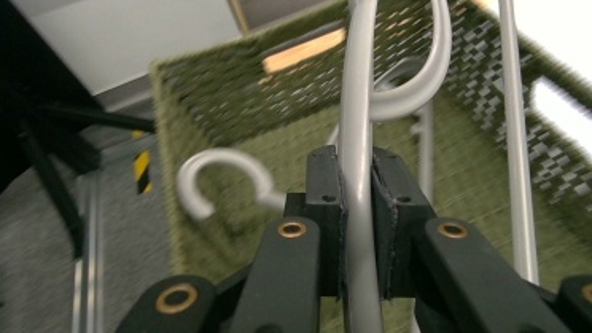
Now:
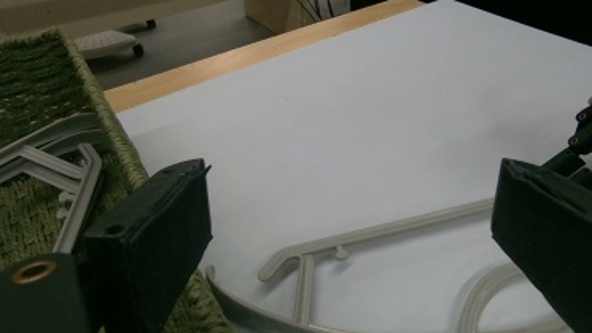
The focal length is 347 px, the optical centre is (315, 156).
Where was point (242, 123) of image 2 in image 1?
hidden
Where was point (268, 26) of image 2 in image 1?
out of view
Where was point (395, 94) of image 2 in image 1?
out of view
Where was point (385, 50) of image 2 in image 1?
out of view
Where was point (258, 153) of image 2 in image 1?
hidden
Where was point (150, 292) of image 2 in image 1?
on the gripper
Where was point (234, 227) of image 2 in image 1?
hidden
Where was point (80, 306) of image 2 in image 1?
on the gripper
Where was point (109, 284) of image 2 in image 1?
on the gripper
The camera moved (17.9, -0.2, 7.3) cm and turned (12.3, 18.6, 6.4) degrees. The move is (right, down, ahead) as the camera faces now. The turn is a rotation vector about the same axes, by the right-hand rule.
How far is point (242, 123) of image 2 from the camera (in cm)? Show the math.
In image 1: hidden, so can't triangulate
Depth by eye ≈ 37.6 cm
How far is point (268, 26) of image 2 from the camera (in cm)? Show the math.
In image 1: out of view, so can't triangulate
Depth by eye ≈ 197.1 cm
